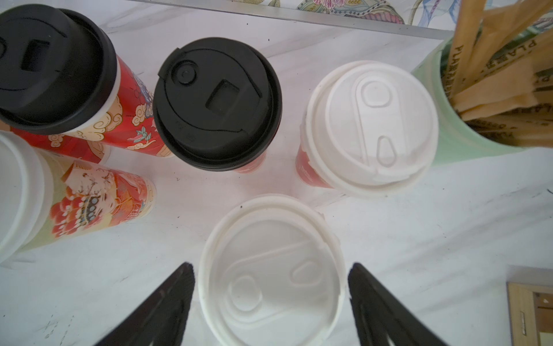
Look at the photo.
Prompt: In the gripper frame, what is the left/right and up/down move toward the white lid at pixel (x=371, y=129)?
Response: 6.1 cm to the right / 5.4 cm up.

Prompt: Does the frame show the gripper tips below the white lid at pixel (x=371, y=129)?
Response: Yes.

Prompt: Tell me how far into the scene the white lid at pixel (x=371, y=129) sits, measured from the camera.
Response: 11.7 cm.

